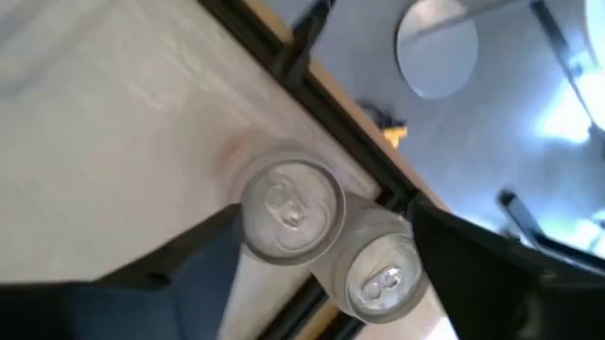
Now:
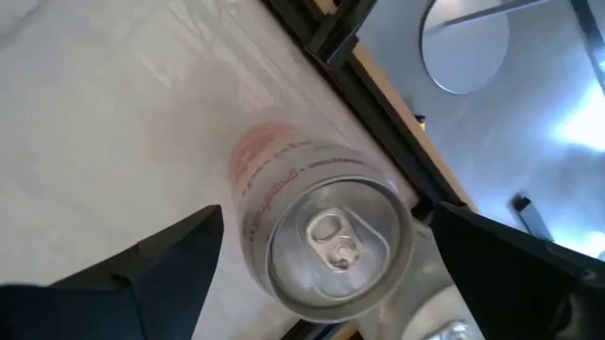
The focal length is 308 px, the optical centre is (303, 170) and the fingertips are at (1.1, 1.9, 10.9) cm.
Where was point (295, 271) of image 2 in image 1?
[259, 230]
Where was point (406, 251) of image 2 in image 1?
[344, 215]
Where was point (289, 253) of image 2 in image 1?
[254, 217]
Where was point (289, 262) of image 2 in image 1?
[255, 223]
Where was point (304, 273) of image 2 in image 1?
[266, 231]
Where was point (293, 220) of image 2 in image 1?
[254, 193]
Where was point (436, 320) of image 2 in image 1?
[374, 266]
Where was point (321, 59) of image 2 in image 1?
[284, 78]
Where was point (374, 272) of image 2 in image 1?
[319, 230]
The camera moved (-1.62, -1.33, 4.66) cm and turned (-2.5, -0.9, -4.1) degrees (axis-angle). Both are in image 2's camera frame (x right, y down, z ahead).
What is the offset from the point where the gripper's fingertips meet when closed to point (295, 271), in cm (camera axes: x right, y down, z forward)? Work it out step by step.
Match in image 1: (259, 230)
Lens distortion: small
Without the rotation = (259, 230) rotated by (2.5, 0.9, 4.1) degrees = (261, 213)
Disparity in y = 213 - 271 = -58 px
Pixels from centre = 213 - 170 = 43 px
Depth = (focal length * move down - pixels from centre * move ahead) / disparity = (308 * (-1.33) - 43 * 4.66) / (-58) = (-409.64 - 200.38) / (-58) = -610.02 / (-58) = 10.5 cm
Right of the camera = (x - centre x) * depth / focal length = (295 - 303) * 10.5 / 308 = -0.3 cm
Down from the camera = (y - centre y) * depth / focal length = (271 - 170) * 10.5 / 308 = 3.4 cm
Offset = (right, down, depth) - fingertips = (-0.3, 3.4, 10.5) - (1.1, 1.9, 10.9) = (-1.4, 1.5, -0.4) cm
Is that point where the fingertips would close? maybe
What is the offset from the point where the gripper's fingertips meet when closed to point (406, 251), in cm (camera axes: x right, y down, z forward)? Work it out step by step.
Match in image 1: (344, 215)
Lens distortion: small
Without the rotation = (344, 215) rotated by (2.5, 0.9, 4.1) degrees = (346, 204)
Disparity in x = 346 - 406 = -60 px
Pixels from centre = 346 - 303 = 43 px
Depth = (focal length * move right - pixels from centre * move ahead) / disparity = (308 * (-1.62) - 43 * 4.66) / (-60) = (-498.96 - 200.38) / (-60) = -699.34 / (-60) = 11.7 cm
Right of the camera = (x - centre x) * depth / focal length = (406 - 303) * 11.7 / 308 = 3.9 cm
Down from the camera = (y - centre y) * depth / focal length = (251 - 170) * 11.7 / 308 = 3.1 cm
Offset = (right, down, depth) - fingertips = (3.9, 3.1, 11.7) - (1.1, 1.9, 10.9) = (2.8, 1.2, 0.8) cm
Is that point where the fingertips would close? maybe
